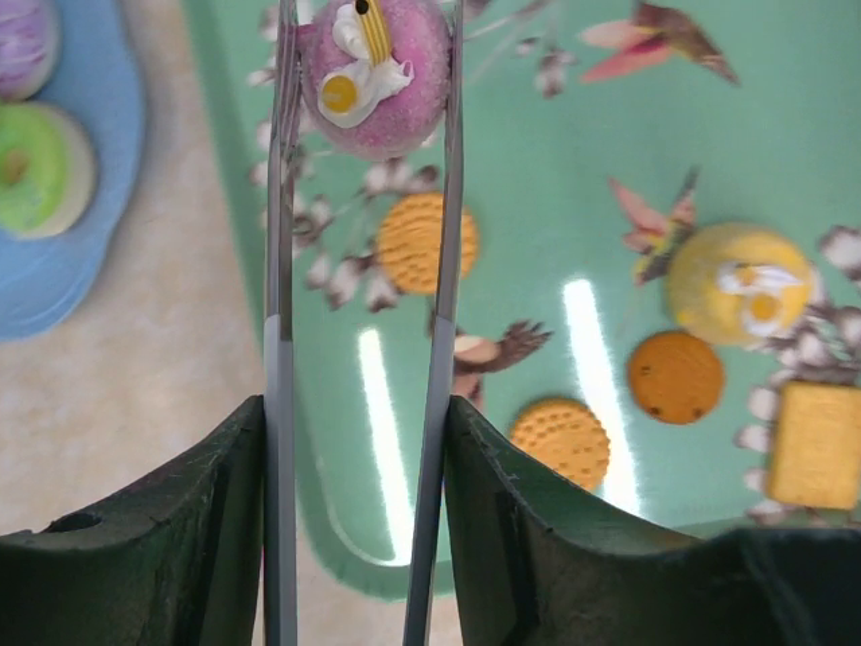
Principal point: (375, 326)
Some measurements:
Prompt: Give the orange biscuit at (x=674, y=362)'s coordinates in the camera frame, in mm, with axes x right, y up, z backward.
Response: 138, -16, -267

